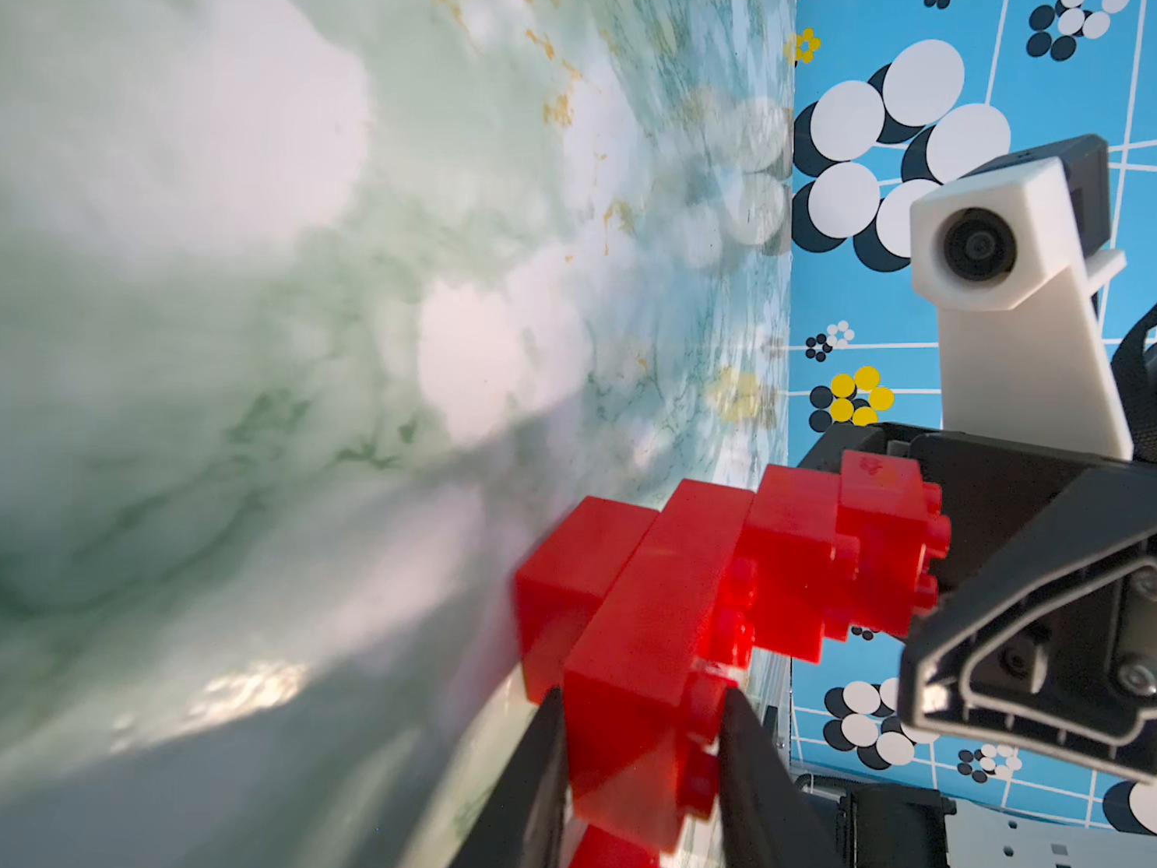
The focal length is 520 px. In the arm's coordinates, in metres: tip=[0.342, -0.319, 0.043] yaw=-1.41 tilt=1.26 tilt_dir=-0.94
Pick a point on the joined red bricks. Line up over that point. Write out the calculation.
Joined red bricks: pixel (679, 596)
Spot straight below the gripper: (502, 690)
Error right in the picture ~ 0.006 m
Error up in the picture ~ 0.020 m
Picture right, in the arm's axes = (cos(yaw), sin(yaw)) = (cos(-1.41), sin(-1.41)) = (0.160, -0.987)
Picture up, in the arm's axes = (-sin(yaw), cos(yaw)) = (0.987, 0.160)
Move = error right * picture right + error up * picture up = 0.006 * (0.160, -0.987) + 0.020 * (0.987, 0.160) = (0.021, -0.003) m
Target = tip + move = (0.342, -0.319) + (0.021, -0.003) = (0.363, -0.322) m
Distance to move = sqrt(0.021**2 + (-0.003)**2) = 0.021 m
Lined up to begin with (within 0.02 m)? 0.021 >= 0.02, so no
